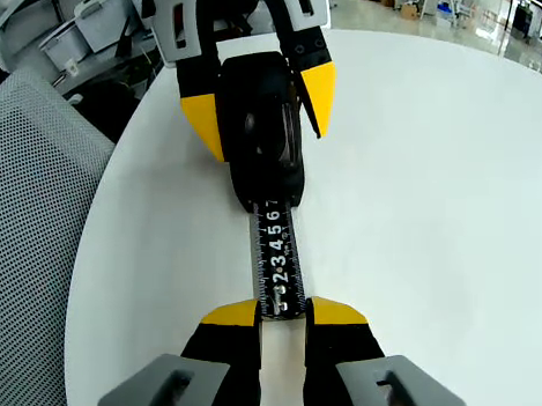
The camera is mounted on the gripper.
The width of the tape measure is 2 cm.
